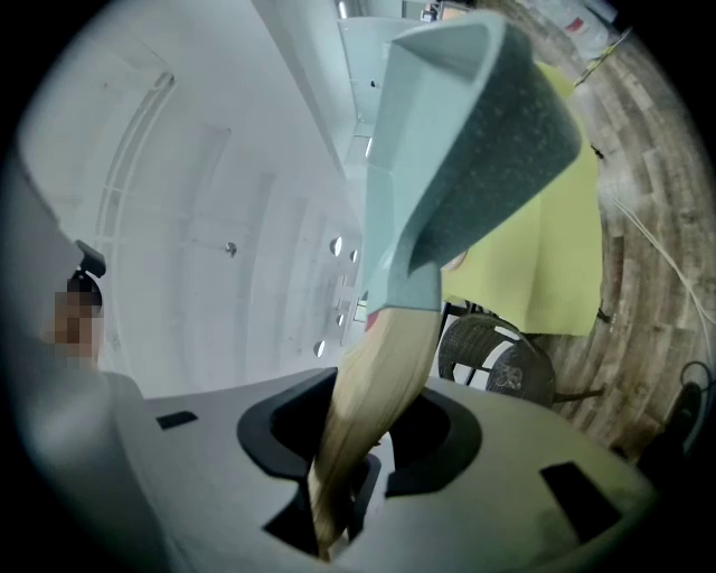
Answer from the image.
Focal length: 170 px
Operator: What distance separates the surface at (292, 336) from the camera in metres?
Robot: 5.13 m
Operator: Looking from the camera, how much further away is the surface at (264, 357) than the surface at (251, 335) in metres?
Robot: 0.53 m
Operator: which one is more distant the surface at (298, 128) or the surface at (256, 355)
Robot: the surface at (256, 355)
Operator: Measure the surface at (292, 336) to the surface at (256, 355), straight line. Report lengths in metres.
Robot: 1.51 m
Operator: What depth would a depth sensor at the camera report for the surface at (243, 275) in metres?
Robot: 2.94 m
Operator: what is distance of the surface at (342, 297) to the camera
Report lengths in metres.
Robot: 7.12 m
